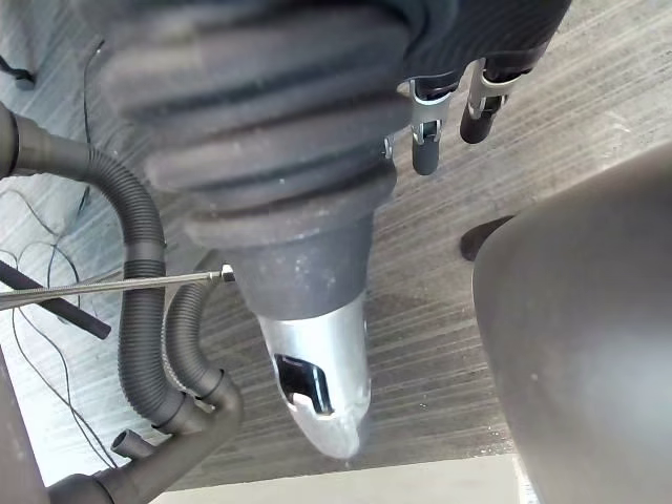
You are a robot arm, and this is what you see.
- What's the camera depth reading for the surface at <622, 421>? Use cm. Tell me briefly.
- I'd say 7.3cm.
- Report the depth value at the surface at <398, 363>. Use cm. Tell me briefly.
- Approximately 61.8cm.
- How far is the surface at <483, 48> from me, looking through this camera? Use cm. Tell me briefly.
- Approximately 5.7cm.
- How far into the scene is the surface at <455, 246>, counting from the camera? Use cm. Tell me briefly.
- The surface at <455, 246> sits about 57.7cm away.
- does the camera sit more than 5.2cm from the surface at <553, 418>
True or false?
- True.
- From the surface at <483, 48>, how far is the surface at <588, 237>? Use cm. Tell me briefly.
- 6.3cm or so.
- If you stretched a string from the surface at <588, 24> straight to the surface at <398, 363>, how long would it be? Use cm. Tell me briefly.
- roughly 65.9cm
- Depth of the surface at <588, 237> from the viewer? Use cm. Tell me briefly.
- Maybe 8.8cm.
